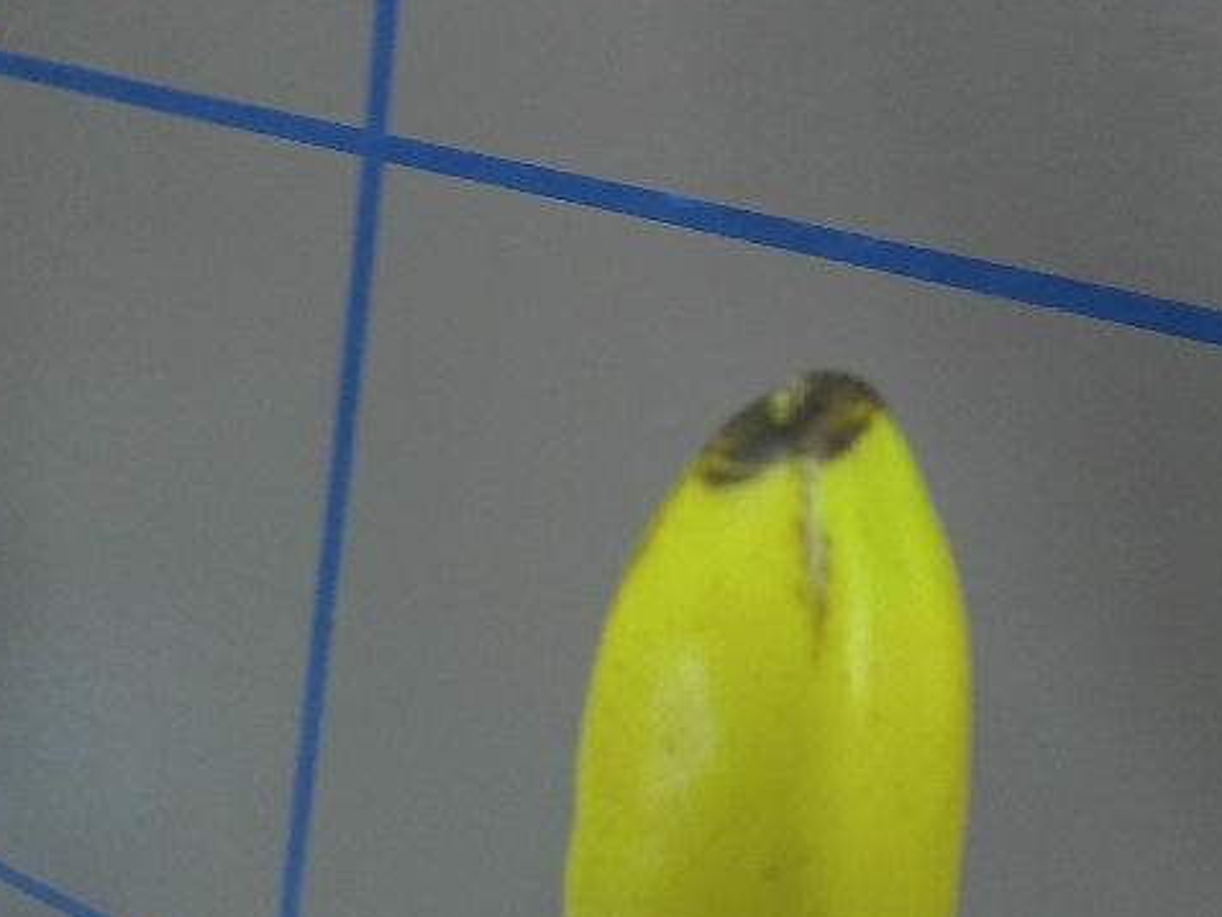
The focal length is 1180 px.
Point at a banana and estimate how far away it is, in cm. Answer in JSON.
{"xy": [774, 754], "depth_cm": 10.8}
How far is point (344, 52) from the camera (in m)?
0.44
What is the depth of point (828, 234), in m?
0.39
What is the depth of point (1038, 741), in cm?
40.1
